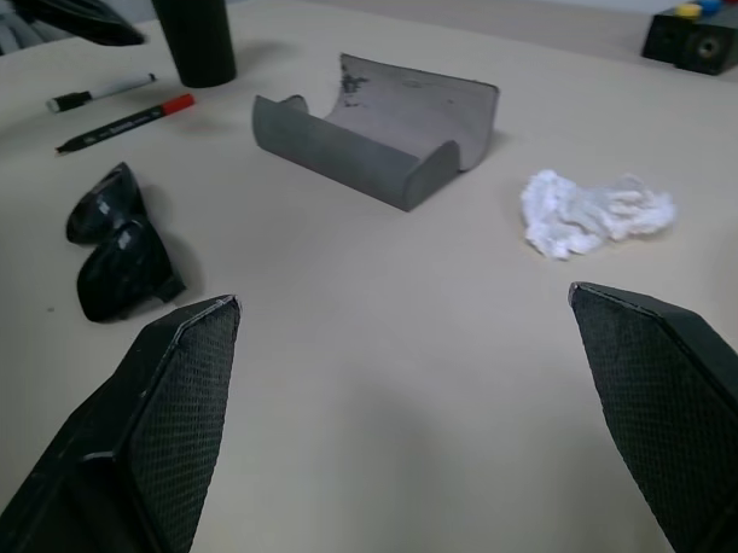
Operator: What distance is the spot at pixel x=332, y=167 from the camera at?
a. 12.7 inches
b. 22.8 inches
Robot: a. 12.7 inches
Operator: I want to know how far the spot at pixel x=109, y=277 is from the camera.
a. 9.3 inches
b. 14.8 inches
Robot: a. 9.3 inches
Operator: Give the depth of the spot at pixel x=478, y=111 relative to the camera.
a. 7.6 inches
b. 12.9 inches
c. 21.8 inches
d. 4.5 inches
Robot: b. 12.9 inches
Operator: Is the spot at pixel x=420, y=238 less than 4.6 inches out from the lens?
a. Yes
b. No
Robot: b. No
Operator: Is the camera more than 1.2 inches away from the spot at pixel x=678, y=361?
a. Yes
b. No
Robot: a. Yes
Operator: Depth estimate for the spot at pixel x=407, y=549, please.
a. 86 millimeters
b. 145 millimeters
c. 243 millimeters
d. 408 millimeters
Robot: b. 145 millimeters
